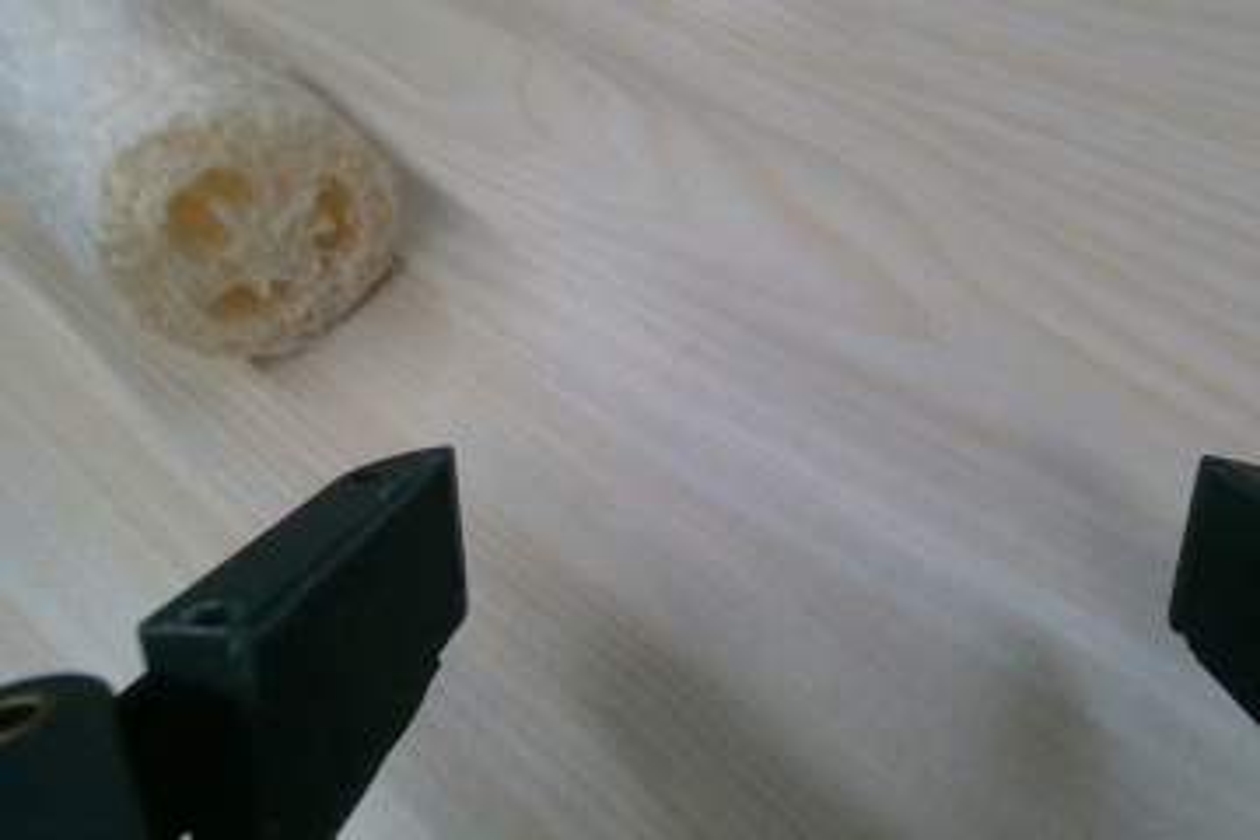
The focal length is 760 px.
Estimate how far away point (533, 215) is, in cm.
16.0
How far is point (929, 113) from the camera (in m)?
0.172
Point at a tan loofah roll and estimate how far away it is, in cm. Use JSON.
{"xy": [194, 173], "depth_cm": 11.1}
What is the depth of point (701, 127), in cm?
17.2
